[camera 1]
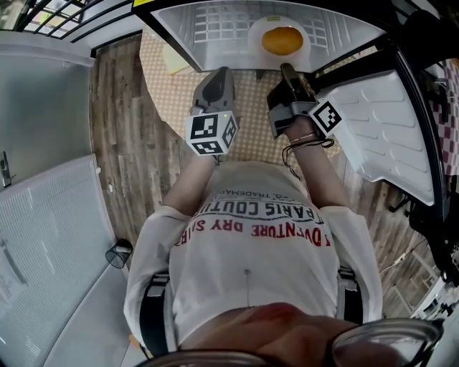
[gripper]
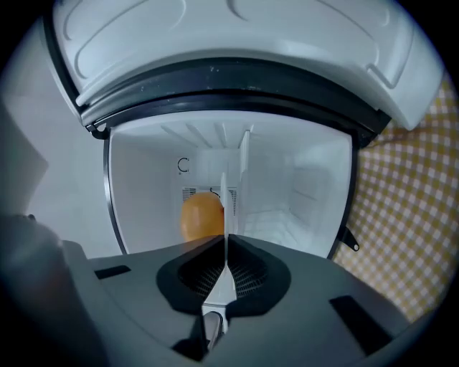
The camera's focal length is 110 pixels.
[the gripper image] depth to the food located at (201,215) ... 13 cm
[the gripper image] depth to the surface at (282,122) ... 12 cm
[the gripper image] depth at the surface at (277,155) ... 31 cm
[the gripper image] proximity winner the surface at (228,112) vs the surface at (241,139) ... the surface at (228,112)
